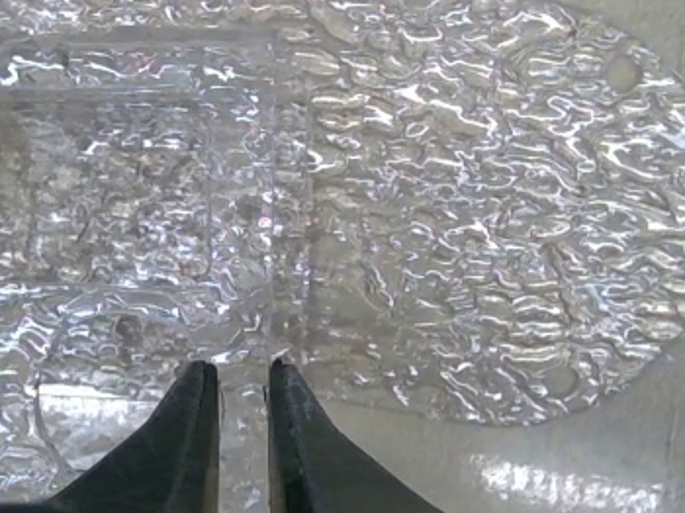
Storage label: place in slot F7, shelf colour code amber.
Q1. Is the separation between point (57, 20) and the camera under 10 cm? (yes/no)
A1. no

Q2. How far does the point seen at (433, 159) lie from the point of view of this shot? Use cm. Tell me briefly.
A2. The depth at the point seen at (433, 159) is 21.9 cm.

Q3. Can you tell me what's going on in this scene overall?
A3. Two dark gripper fingers come in from the bottom of the view, over clear, rippled plastic-looking pieces. The pieces rest on a plain greyish surface and catch a lot of bright, squiggly reflections.

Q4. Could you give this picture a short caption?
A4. A gripper reaches toward clear, textured plastic pieces on a grey surface.

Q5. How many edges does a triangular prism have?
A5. Nine edges

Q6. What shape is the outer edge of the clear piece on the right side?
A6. Its outer edge is curved and rounded.

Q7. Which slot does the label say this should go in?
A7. It should go in slot F7.

